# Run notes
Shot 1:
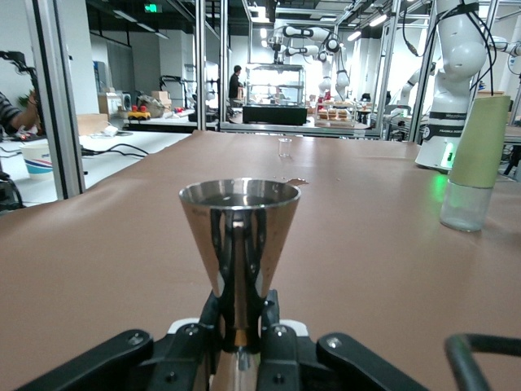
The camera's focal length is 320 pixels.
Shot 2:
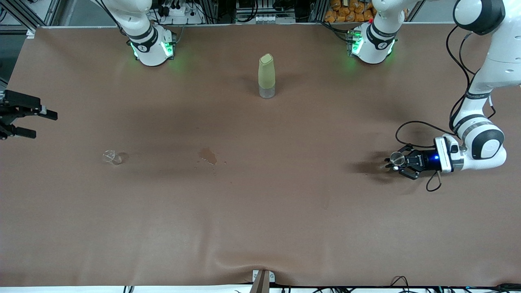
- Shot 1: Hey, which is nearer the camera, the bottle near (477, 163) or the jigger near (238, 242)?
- The jigger is in front.
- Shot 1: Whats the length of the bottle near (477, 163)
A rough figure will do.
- close to 0.24 meters
